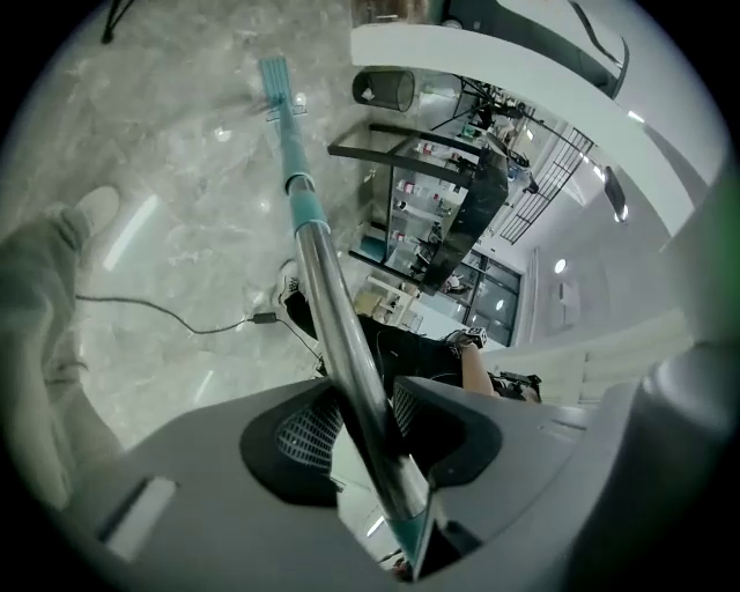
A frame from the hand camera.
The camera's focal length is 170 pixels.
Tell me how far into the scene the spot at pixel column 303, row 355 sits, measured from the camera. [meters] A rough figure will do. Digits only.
1.71
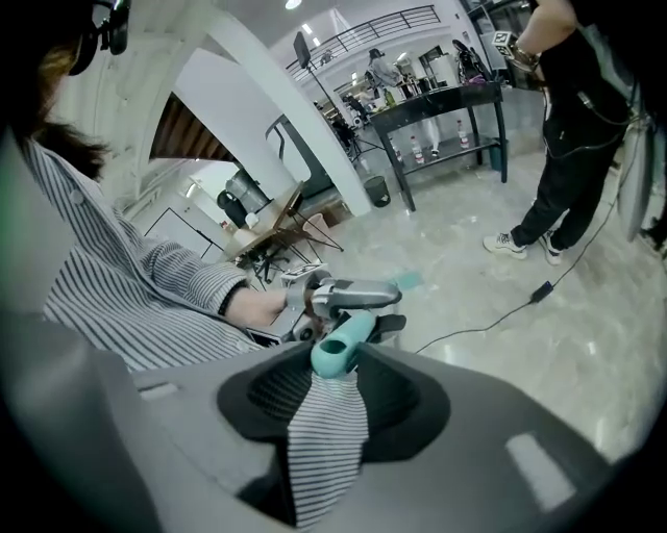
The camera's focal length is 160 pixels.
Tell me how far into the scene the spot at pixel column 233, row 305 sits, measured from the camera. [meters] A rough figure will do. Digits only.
0.20
